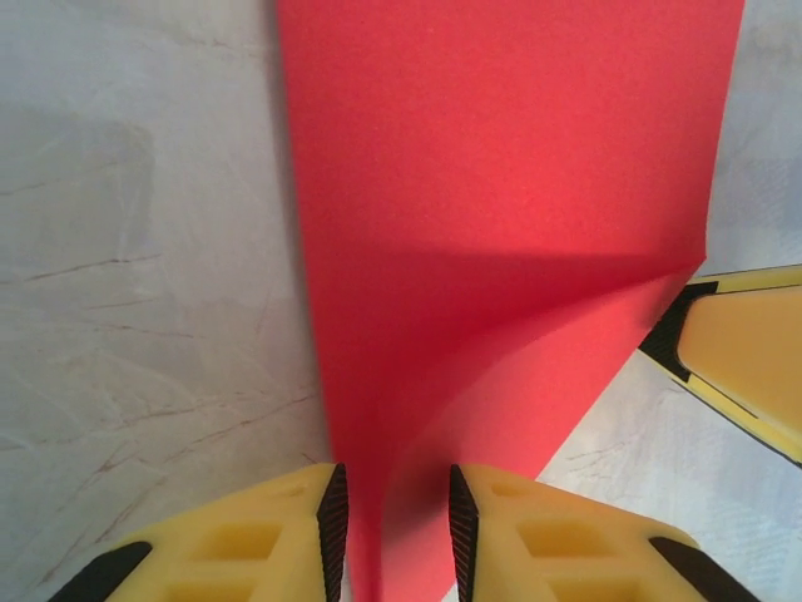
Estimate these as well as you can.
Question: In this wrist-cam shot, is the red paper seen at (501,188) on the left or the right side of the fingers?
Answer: right

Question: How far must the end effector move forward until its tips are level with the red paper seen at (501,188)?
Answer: approximately 42 mm

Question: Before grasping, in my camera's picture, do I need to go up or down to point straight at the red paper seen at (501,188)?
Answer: up

